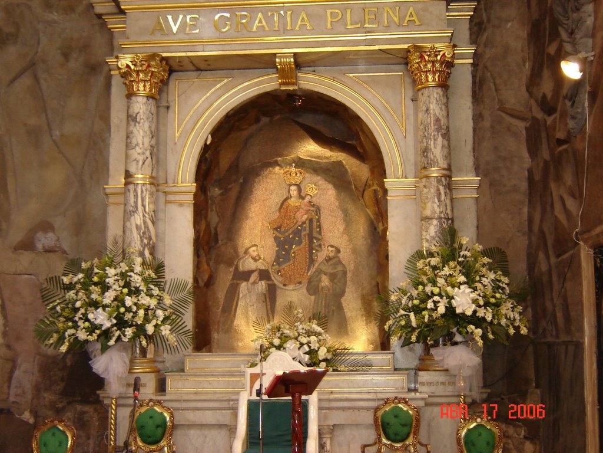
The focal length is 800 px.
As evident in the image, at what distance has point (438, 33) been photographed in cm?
930

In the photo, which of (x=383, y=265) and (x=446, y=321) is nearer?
(x=446, y=321)

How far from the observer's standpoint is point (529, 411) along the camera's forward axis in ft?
30.4

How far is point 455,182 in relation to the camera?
9641 mm

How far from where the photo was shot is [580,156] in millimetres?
8062

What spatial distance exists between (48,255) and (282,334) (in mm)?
3300

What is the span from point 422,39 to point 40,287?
555 centimetres

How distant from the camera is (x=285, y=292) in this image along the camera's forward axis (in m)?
10.6

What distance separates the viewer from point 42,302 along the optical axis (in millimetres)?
10039

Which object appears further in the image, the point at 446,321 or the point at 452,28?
the point at 452,28

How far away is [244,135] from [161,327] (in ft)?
11.2

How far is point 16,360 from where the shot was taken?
32.6 ft

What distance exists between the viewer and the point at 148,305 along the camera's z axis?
838 cm

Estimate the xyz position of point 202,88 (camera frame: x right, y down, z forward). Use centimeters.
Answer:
(-125, -174, 1009)

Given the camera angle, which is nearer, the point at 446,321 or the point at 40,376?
the point at 446,321

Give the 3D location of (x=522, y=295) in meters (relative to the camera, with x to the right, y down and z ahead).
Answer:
(2.39, 0.75, 8.69)

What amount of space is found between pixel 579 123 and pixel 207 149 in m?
4.56

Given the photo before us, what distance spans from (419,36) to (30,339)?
19.6ft

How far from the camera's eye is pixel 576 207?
325 inches

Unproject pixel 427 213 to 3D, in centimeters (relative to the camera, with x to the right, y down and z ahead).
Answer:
(144, -15, 916)

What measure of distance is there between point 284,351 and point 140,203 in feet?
8.29
